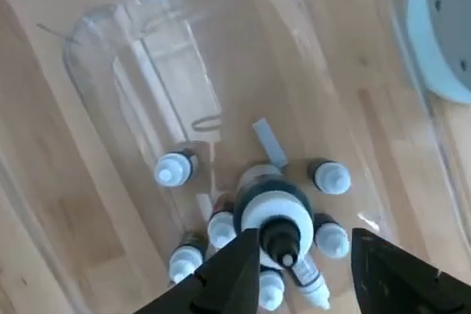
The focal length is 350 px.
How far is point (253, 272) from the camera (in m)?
0.091
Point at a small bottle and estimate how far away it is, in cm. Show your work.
Location: (177, 165)
Opposite edges: (172, 152), (180, 185)
Span in the image = sqrt((180 - 172)**2 + (185 - 152)**2) = 34 px
True span ~ 1.8 cm
Depth = focal length * true span / span in the image = 350 * 1.8 / 34 = 18.5 cm
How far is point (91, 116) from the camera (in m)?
0.213
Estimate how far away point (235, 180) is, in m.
0.227
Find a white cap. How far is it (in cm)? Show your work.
Location: (332, 179)
Opposite edges: (314, 178), (350, 178)
Span in the image = 350 - 314 = 36 px
True span ~ 2.0 cm
Depth = focal length * true span / span in the image = 350 * 2.0 / 36 = 19.4 cm
